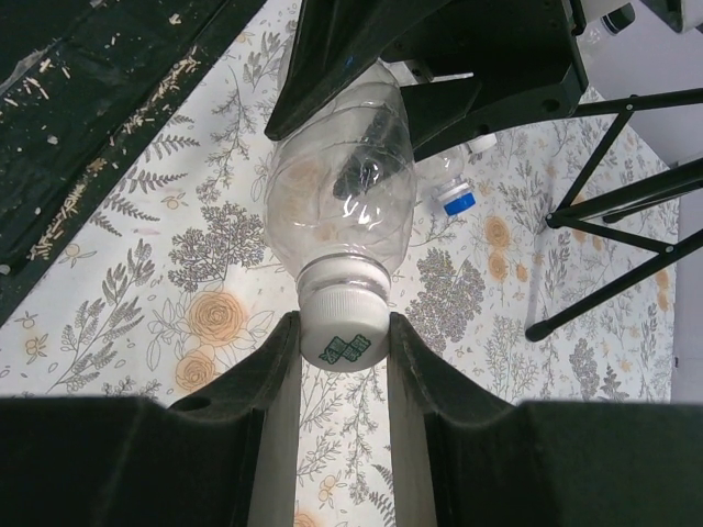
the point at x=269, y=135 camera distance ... 0.198 m
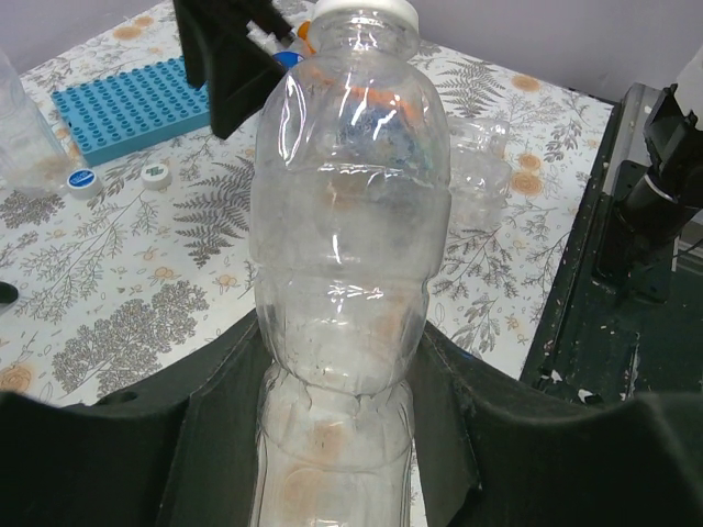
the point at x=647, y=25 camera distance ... 0.578 m
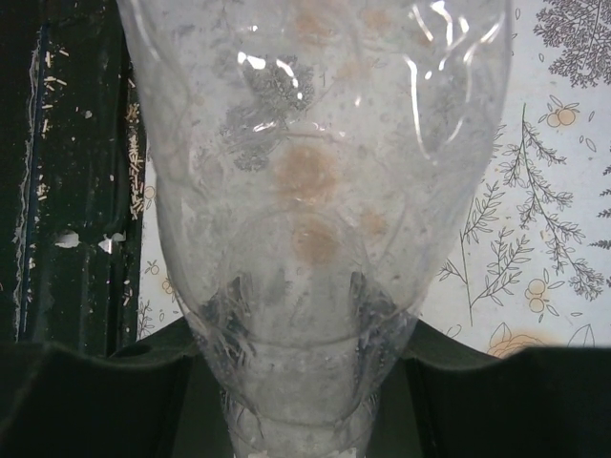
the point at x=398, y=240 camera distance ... 0.238 m
